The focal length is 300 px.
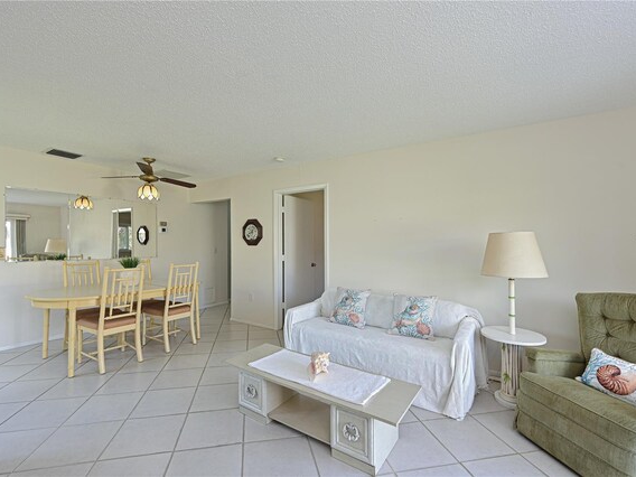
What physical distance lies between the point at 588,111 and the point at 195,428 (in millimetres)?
3775

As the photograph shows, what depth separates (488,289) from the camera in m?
2.80

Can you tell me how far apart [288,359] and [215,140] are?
2.25 meters

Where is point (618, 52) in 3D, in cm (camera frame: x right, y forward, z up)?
(167, 166, 104)

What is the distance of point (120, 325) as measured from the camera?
297 cm

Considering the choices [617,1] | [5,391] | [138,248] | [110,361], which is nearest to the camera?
[617,1]

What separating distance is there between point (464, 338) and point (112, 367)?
10.5 feet

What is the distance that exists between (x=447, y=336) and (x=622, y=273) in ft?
4.60

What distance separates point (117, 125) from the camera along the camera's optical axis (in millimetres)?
2642

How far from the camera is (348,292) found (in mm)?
3179

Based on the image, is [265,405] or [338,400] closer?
[338,400]

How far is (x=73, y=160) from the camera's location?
380 cm

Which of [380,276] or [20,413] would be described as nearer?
[20,413]

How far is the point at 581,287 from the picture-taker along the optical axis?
2461 millimetres

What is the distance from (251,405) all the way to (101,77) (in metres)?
2.38

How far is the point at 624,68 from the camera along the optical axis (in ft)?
5.99

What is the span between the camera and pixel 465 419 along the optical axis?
2.11 m

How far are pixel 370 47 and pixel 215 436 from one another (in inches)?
98.4

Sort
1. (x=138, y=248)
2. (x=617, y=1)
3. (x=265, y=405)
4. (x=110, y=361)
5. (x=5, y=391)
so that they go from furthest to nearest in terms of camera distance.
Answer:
(x=138, y=248)
(x=110, y=361)
(x=5, y=391)
(x=265, y=405)
(x=617, y=1)

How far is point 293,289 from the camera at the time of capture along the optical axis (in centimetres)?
457

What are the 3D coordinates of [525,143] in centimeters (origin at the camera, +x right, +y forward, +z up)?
(185, 267, 84)

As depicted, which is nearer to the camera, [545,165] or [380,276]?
[545,165]

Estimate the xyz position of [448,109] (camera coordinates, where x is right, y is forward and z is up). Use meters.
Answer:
(1.03, 2.36, 1.02)
